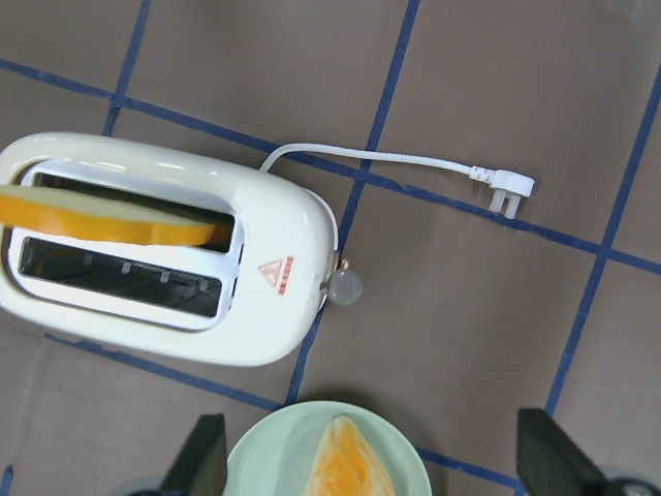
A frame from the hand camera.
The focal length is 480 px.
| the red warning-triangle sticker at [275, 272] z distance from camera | 29.3 cm |
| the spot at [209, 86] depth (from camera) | 45.1 cm |
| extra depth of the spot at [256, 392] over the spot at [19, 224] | 23.6 cm |
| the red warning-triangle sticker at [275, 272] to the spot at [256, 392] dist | 21.4 cm |
